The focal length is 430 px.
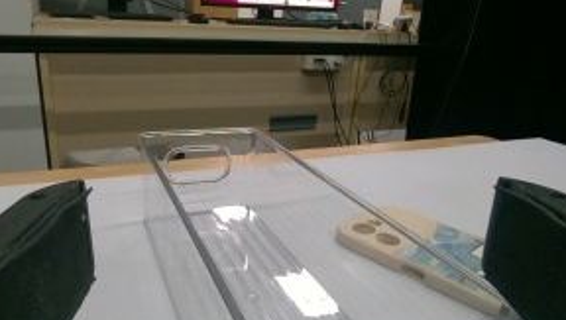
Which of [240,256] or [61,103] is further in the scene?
[61,103]

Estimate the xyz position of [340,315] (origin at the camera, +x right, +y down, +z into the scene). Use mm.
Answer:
(34, 92, 253)

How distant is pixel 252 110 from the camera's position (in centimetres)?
164.2

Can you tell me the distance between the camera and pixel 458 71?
1532mm

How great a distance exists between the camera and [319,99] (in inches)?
69.10

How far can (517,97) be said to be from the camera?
63.78 inches

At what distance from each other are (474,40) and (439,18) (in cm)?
13.9

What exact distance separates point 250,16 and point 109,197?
5.567 feet

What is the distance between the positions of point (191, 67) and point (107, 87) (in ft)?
0.966

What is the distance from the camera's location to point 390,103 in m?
1.923

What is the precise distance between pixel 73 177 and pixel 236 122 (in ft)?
3.866

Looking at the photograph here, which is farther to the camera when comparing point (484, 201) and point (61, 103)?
point (61, 103)

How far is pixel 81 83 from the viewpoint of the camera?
1.326 m

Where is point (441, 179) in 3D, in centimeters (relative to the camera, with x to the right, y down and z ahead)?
(17.7, 2.3, 50.1)

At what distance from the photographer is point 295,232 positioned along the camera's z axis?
30.1cm

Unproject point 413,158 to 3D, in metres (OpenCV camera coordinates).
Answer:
(0.168, -0.002, 0.573)

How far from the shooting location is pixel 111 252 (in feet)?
0.973

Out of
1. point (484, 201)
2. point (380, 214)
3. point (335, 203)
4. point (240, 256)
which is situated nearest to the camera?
point (380, 214)

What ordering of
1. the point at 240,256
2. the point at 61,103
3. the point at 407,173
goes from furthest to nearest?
the point at 61,103, the point at 407,173, the point at 240,256

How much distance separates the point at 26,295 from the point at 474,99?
5.619 ft

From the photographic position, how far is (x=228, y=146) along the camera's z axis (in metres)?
0.346

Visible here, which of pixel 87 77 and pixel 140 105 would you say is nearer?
pixel 87 77

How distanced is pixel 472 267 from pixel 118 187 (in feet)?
1.027
